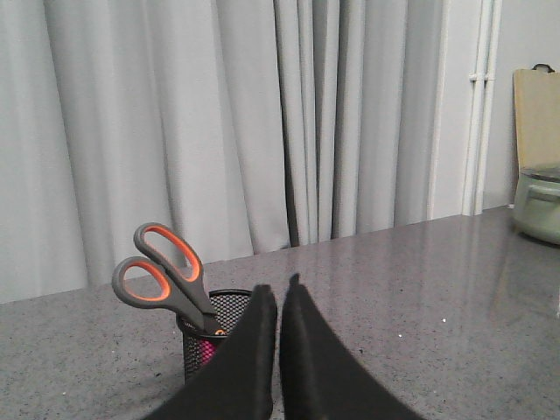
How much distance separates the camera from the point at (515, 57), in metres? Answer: around 1.107 m
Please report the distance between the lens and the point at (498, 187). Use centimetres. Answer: around 118.5 cm
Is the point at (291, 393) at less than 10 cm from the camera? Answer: yes
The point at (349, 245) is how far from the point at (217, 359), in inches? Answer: around 31.2 in
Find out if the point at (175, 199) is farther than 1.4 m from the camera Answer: no
